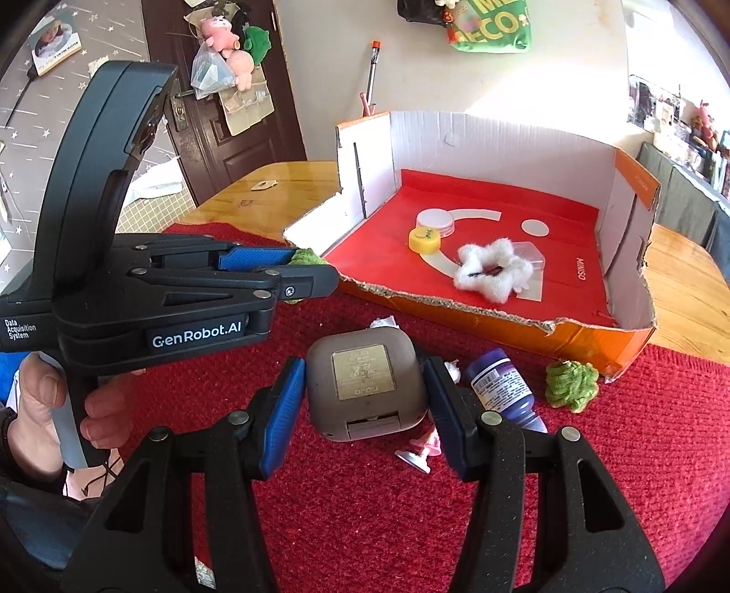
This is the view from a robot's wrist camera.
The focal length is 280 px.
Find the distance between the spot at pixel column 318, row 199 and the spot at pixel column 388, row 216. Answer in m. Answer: Approx. 0.133m
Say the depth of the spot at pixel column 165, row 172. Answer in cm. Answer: Approx. 85.6cm
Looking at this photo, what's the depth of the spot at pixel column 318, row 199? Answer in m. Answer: Approx. 0.390m
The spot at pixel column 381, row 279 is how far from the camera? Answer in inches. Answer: Approx. 9.0in
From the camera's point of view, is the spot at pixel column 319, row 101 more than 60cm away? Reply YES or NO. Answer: YES
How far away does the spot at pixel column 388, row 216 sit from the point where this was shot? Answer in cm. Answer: Approx. 30.9cm
